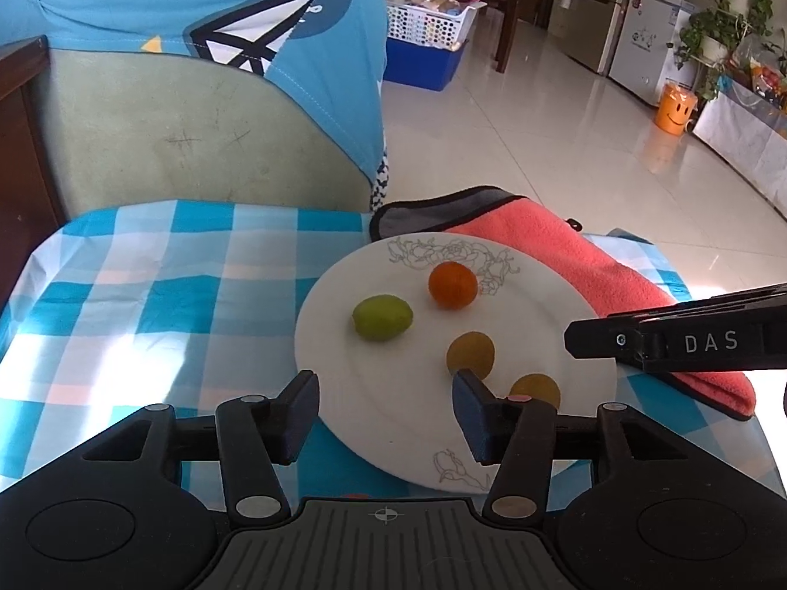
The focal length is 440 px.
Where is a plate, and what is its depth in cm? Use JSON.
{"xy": [385, 394], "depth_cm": 24.2}
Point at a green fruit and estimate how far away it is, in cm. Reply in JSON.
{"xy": [381, 318], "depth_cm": 25.9}
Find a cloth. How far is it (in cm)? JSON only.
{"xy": [174, 302], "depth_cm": 28.3}
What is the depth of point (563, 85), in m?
2.15
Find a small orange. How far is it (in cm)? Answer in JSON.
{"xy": [453, 283], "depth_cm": 28.5}
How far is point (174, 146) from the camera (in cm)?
33.1
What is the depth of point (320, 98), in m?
0.32
